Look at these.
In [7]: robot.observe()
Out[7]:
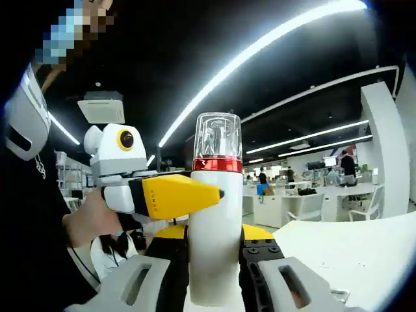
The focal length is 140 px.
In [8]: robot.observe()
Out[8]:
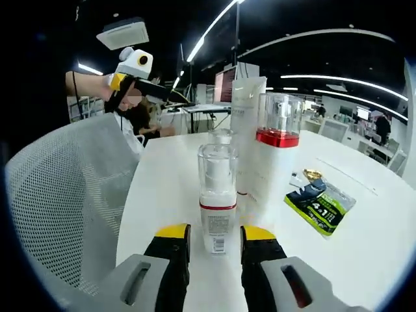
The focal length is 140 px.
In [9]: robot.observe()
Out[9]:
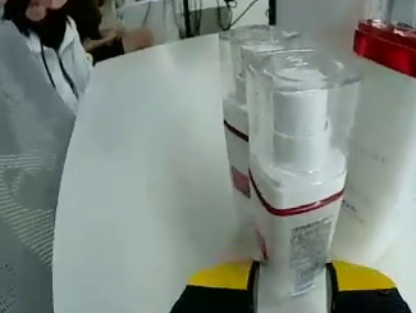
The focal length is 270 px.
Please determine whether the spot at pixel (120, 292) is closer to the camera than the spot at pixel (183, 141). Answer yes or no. Yes.
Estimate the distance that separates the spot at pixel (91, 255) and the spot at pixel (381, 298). About 0.18 metres.
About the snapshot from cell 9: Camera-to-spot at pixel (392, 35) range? About 0.06 metres.
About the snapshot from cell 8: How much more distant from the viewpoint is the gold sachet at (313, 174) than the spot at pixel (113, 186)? About 0.05 metres.
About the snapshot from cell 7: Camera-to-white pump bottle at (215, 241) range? About 0.08 metres.
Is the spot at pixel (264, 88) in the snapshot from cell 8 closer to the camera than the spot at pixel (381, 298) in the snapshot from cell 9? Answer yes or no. No.
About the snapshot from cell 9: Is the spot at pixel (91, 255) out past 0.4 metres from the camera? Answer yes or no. No.
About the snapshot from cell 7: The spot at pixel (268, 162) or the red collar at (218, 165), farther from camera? The spot at pixel (268, 162).
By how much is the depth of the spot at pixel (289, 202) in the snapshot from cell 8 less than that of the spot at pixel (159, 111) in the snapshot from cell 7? 2.62 metres.
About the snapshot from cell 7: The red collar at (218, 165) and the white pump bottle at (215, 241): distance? About 0.05 metres.
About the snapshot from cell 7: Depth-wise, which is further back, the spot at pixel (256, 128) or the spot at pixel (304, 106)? The spot at pixel (256, 128).
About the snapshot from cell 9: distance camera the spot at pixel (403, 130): About 0.07 metres.
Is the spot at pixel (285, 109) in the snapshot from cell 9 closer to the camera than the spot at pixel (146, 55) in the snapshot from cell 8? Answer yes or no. Yes.
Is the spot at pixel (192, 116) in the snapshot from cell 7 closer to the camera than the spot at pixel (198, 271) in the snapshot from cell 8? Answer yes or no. No.
